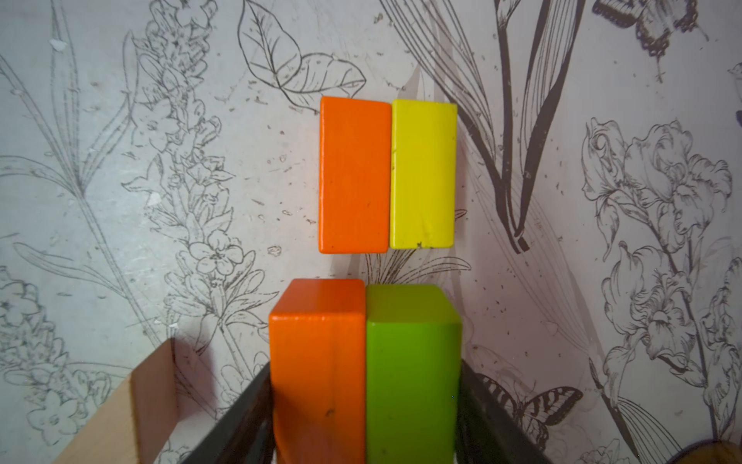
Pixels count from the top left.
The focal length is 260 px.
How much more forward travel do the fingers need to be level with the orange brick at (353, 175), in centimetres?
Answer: Roughly 4.2 centimetres.
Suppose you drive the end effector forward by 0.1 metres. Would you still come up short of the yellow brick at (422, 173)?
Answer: No.
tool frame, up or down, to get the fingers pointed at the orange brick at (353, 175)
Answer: Shift up.
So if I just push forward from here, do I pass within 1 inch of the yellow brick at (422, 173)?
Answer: No.
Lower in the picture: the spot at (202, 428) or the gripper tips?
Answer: The spot at (202, 428) is lower in the picture.
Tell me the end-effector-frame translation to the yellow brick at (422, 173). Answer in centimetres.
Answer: It's 2.4 centimetres to the right, 5.7 centimetres up and 4.9 centimetres forward in the gripper's frame.
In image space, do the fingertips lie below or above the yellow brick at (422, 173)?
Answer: In the image, the fingertips are below the yellow brick at (422, 173).
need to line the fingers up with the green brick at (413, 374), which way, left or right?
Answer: It's right for the green brick at (413, 374).
